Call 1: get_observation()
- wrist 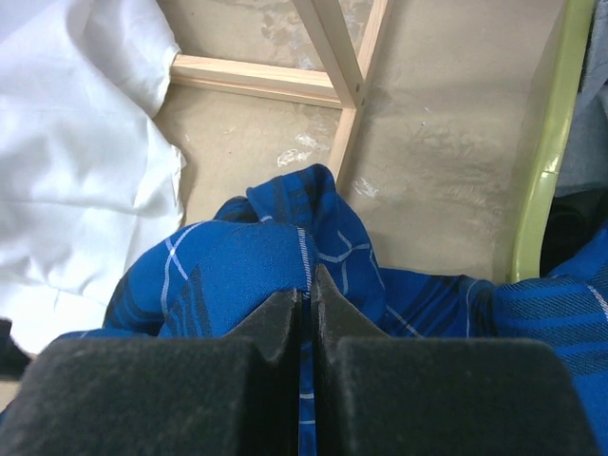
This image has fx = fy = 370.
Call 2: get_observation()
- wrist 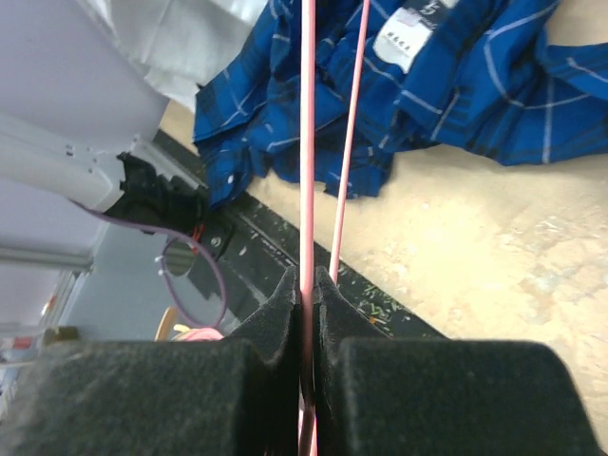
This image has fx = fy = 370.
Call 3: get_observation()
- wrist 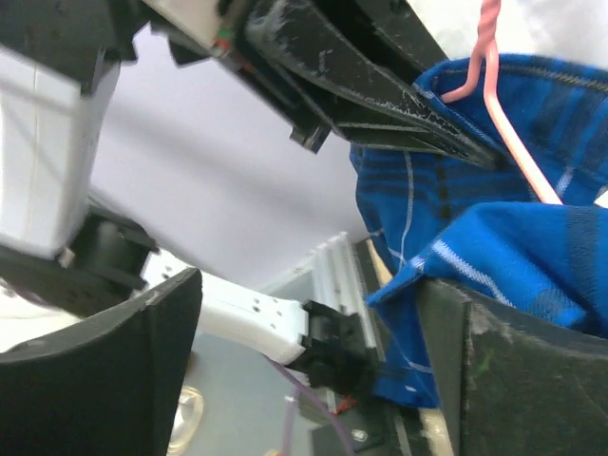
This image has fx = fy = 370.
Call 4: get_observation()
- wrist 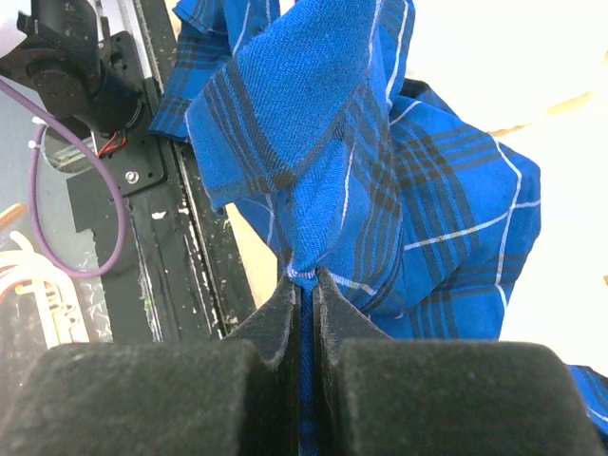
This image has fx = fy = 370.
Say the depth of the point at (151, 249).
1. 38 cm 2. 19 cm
1
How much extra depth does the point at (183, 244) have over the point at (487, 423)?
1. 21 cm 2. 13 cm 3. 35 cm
3
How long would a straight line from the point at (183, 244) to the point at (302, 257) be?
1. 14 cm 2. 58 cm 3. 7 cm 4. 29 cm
4
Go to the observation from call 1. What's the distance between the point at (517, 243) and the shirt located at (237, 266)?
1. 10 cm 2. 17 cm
1
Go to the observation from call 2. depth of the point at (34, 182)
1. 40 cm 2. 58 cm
1
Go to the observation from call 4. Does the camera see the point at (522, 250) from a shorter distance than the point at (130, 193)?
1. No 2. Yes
2
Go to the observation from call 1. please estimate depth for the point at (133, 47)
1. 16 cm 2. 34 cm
2
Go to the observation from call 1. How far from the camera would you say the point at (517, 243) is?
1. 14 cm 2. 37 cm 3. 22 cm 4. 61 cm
1
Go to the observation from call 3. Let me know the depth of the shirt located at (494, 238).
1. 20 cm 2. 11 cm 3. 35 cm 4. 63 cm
2
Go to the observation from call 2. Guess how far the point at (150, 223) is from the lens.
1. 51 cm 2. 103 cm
1
